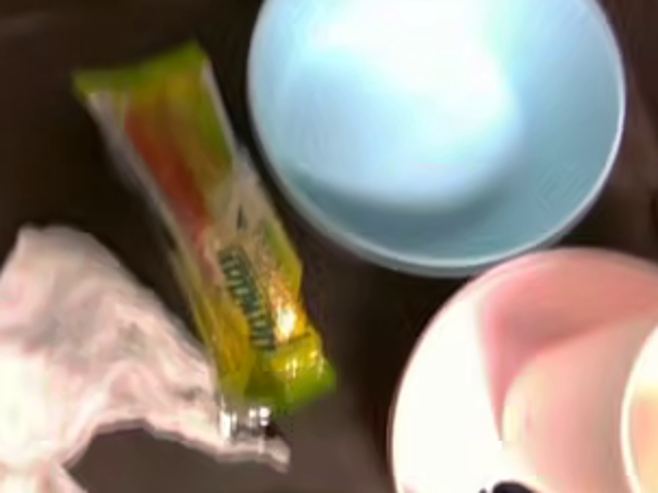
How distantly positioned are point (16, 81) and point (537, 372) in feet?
0.685

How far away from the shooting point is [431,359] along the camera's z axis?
0.745 feet

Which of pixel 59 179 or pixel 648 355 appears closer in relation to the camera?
pixel 648 355

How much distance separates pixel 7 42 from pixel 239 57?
0.292ft

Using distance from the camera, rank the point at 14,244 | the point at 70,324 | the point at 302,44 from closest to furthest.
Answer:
1. the point at 70,324
2. the point at 14,244
3. the point at 302,44

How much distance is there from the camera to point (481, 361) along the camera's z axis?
0.254 m

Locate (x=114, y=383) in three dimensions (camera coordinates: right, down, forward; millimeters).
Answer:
(-68, 43, 214)

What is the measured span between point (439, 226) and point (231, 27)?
0.359 ft

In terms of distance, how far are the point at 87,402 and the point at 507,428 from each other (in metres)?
0.140

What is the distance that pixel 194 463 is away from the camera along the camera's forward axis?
236 mm

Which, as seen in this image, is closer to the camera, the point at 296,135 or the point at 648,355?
the point at 648,355

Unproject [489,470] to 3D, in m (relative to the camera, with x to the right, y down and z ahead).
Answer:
(0.054, 0.077, 0.254)

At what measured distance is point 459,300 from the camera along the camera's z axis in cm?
21.7

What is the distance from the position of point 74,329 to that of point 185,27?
0.126 m

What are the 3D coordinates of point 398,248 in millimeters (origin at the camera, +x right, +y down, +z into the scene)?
(23, 1, 257)

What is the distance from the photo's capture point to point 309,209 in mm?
224

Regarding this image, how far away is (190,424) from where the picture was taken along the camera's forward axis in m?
0.227

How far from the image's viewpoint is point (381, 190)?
27.0cm

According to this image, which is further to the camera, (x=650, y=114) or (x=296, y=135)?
(x=650, y=114)

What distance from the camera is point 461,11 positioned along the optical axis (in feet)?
0.892

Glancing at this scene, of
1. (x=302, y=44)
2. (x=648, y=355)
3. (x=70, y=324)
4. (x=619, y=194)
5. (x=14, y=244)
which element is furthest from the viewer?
(x=619, y=194)

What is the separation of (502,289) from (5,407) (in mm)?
159

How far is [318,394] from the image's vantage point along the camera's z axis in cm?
25.0
